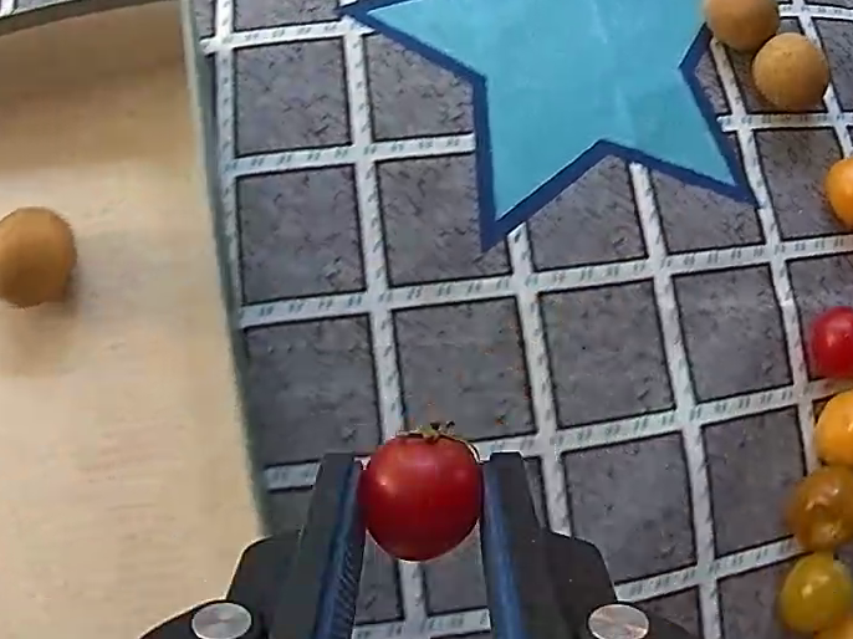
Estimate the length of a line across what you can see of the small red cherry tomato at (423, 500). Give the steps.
Physical span ≈ 2.0 cm
Edge pixels: (406, 432), (437, 555)
Apparent span = sqrt((437 - 406)^2 + (555 - 432)^2) = 127 px
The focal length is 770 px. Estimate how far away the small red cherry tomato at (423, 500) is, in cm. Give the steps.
Distance from the camera = focal length * physical span / apparent span = 770 * 2.0 / 127 = 12.1 cm
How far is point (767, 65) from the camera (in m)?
0.217
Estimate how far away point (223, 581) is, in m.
0.181
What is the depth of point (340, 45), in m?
0.227
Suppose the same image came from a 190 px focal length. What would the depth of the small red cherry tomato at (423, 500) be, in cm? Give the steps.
Distance from the camera = focal length * physical span / apparent span = 190 * 2.0 / 127 = 3.0 cm
